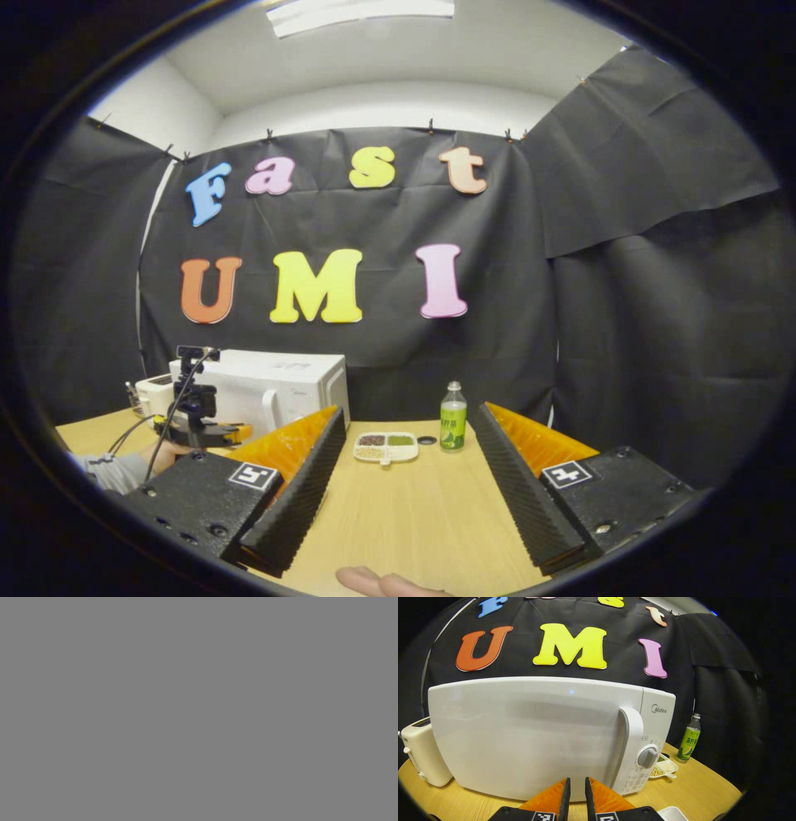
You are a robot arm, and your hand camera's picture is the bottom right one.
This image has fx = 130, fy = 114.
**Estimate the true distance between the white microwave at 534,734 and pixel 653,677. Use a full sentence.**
The distance of the white microwave at 534,734 from pixel 653,677 is about 727 mm.

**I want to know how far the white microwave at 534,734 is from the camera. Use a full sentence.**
The white microwave at 534,734 is at a depth of 137 mm.

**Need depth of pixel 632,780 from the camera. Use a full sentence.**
From the lens, pixel 632,780 is about 197 mm away.

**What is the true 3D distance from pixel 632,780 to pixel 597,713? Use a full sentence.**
A straight line from pixel 632,780 to pixel 597,713 would be 161 mm long.

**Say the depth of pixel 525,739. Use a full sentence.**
Pixel 525,739 appears at a camera distance of 134 mm.

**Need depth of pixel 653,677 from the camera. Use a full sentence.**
Seen from the camera, pixel 653,677 lies at a depth of 686 mm.

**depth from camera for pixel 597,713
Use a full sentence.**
The camera is separated from pixel 597,713 by 153 mm.

